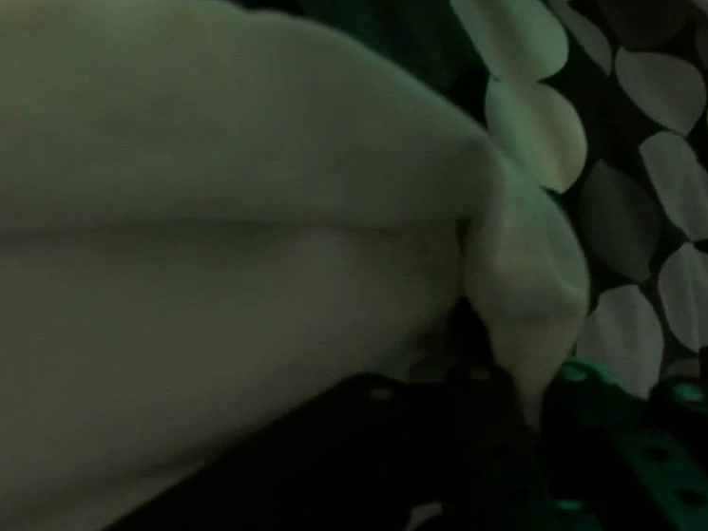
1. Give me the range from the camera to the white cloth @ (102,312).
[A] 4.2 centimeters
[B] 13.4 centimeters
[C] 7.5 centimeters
B
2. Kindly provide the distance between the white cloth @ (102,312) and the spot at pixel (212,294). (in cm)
2.1 centimeters
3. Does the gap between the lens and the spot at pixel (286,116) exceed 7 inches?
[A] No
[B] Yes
A
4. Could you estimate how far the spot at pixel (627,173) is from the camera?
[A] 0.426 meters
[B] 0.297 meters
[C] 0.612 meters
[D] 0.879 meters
B
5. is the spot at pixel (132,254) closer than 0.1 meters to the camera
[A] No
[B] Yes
A
